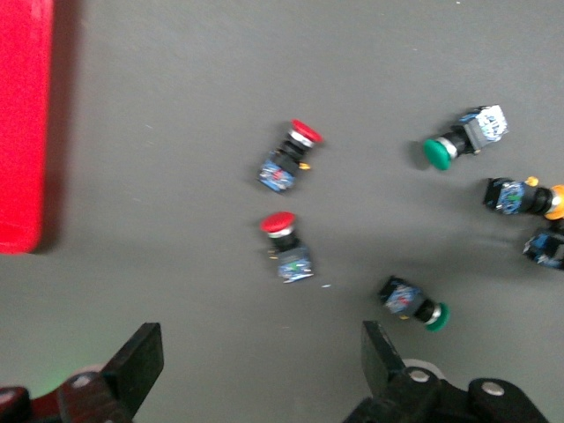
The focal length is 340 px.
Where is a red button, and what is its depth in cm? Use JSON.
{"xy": [277, 222], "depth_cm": 38.0}
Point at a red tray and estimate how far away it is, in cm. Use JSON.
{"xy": [26, 19], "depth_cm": 34.5}
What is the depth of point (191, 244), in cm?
41.7
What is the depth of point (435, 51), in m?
0.355
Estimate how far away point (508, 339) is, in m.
0.454
